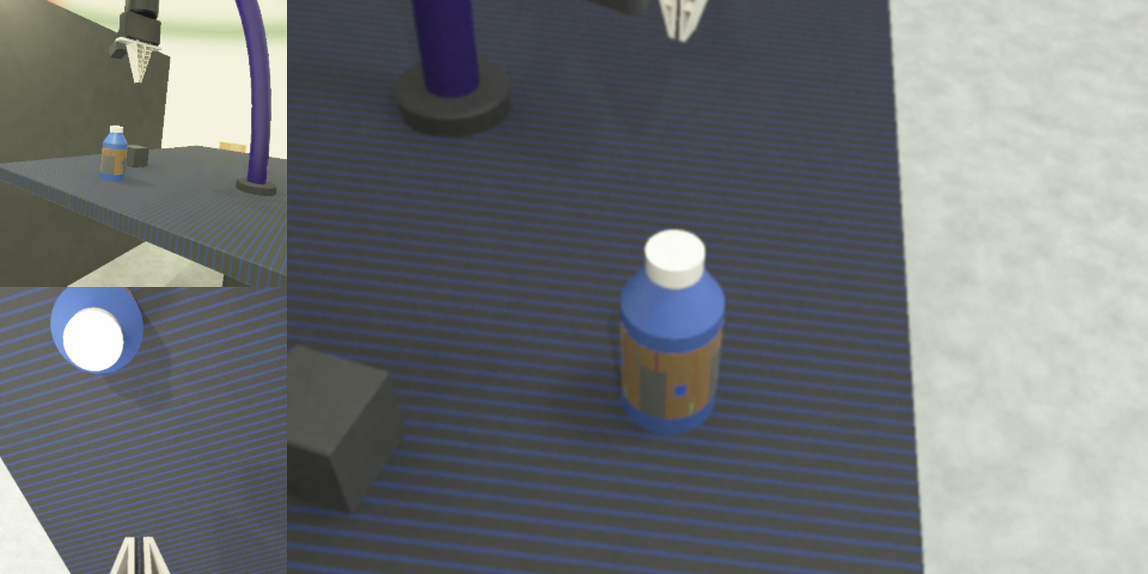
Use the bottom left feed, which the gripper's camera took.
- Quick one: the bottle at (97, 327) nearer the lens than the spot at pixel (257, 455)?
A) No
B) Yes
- B
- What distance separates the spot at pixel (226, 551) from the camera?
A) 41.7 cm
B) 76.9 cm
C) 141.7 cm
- A
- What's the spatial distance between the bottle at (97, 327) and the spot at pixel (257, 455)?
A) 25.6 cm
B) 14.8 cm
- A
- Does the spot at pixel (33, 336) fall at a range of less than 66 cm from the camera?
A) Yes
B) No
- A
